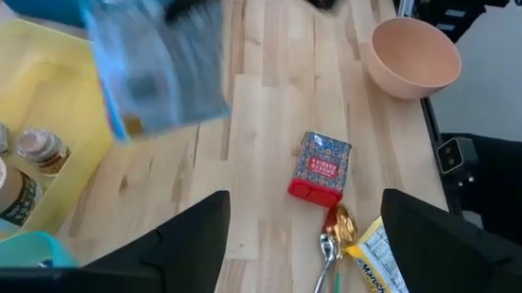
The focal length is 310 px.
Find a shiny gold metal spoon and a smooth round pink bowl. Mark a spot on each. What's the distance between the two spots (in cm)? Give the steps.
Shiny gold metal spoon: pixel (338, 231), depth ≈ 38.6 cm
Smooth round pink bowl: pixel (415, 56), depth ≈ 53.2 cm
Difference in the image plane ≈ 31.2 cm
Depth difference = 53.2 - 38.6 = 14.6 cm
Total distance = sqrt(difference in the image plane^2 + depth difference^2) = sqrt(31.2^2 + 14.6^2) = 34.4 cm
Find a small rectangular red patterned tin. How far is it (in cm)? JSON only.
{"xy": [321, 164], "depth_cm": 39.2}
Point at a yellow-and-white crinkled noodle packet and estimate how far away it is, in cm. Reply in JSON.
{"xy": [385, 268], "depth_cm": 35.0}
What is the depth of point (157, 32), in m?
0.218
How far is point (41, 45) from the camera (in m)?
0.427
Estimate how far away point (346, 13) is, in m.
0.612
